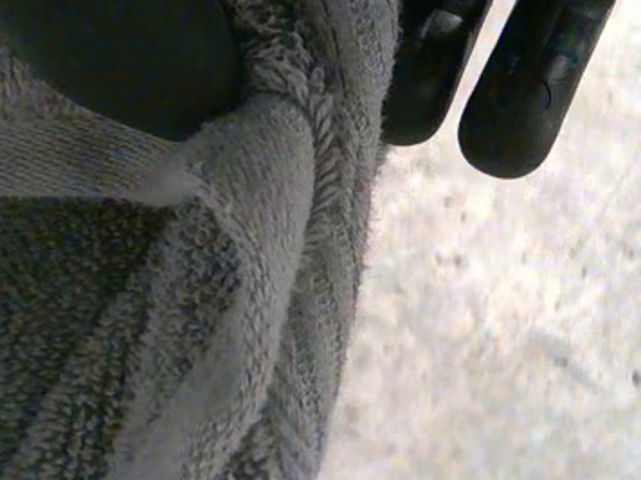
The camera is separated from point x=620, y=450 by sixty-four centimetres.
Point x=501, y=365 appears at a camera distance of sixty-six centimetres.
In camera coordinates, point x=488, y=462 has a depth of sixty-five centimetres.
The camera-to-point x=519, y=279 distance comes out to sixty-eight centimetres.
